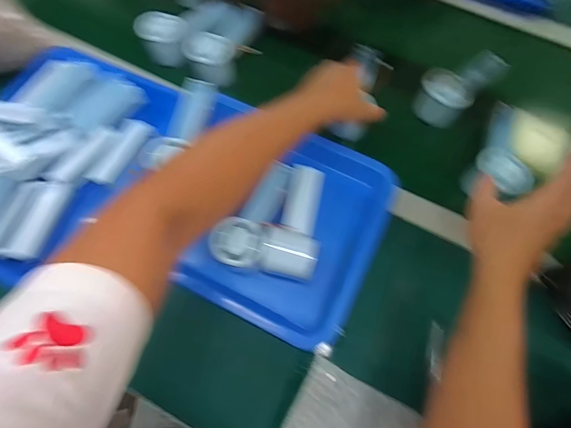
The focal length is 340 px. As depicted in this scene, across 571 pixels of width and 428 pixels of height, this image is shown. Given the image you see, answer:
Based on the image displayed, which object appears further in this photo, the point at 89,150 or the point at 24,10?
the point at 24,10

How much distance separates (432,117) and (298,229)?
0.309 m

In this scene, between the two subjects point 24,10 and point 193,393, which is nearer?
point 193,393

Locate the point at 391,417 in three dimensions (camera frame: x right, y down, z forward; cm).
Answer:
(11.8, 22.7, 37.7)

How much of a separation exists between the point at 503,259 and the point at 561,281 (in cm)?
19.9

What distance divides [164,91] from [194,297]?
0.323 meters

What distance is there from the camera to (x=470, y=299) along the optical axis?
1.076 feet

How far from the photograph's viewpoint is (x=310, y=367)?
404mm

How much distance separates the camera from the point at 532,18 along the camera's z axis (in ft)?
1.975

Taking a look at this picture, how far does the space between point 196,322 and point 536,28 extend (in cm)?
73.8

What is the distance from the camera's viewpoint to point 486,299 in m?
0.314

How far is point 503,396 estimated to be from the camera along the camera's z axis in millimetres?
285

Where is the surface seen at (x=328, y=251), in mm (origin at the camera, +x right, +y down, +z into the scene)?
(58, 51, 463)

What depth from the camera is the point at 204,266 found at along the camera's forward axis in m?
0.441

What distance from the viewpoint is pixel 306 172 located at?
453 mm

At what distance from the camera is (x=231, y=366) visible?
44.9 cm

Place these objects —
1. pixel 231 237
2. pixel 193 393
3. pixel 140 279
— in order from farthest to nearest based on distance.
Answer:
pixel 193 393 > pixel 231 237 > pixel 140 279

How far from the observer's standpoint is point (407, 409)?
37.4 cm

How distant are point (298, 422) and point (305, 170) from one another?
30.5 centimetres

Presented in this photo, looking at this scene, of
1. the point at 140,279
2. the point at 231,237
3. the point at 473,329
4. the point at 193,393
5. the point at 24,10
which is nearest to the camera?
the point at 140,279

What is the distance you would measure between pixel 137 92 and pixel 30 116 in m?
0.149

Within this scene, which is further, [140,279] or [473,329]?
[473,329]

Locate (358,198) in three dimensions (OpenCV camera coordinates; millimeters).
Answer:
(100, -21, 461)
